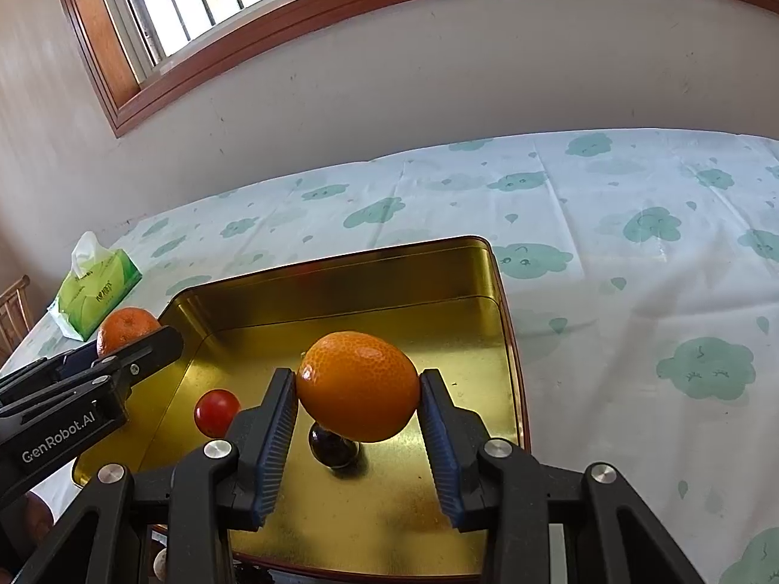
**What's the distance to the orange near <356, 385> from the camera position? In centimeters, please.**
It's 10.5 cm away.

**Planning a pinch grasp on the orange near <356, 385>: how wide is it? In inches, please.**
The orange near <356, 385>: about 1.5 in.

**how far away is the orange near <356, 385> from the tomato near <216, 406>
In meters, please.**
roughly 0.131 m

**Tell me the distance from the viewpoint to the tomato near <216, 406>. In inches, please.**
That's 7.8 in.

